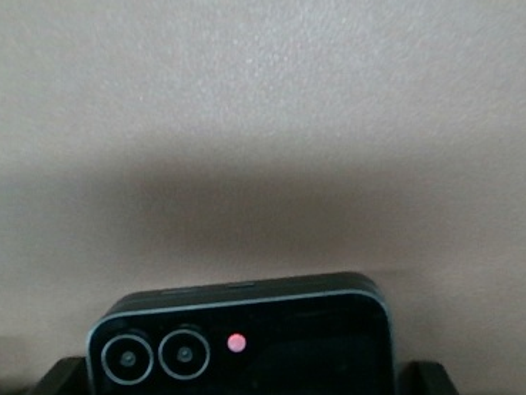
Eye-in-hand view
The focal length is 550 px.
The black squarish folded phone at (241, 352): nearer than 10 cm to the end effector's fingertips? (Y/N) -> Y
